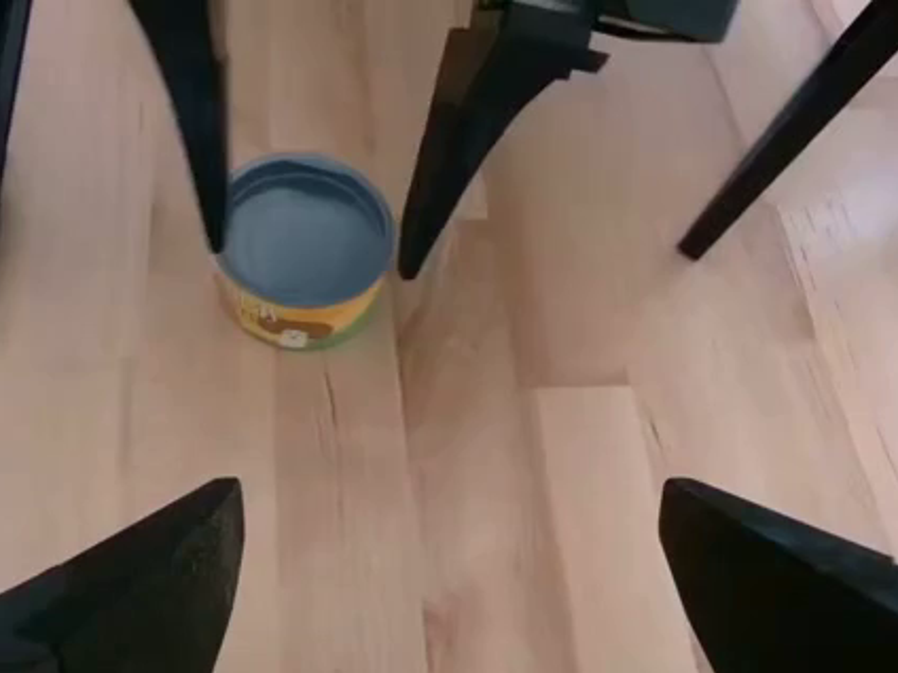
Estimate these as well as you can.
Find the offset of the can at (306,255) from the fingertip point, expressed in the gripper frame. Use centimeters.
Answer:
4.1cm left, 1.5cm up and 14.0cm forward, relative to the hand.
